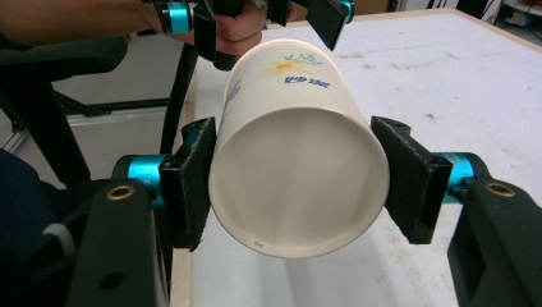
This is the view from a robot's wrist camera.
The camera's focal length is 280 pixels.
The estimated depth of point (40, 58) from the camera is thirty-six centimetres.
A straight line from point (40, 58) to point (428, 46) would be fifty-six centimetres long.
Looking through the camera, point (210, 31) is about fourteen centimetres away.
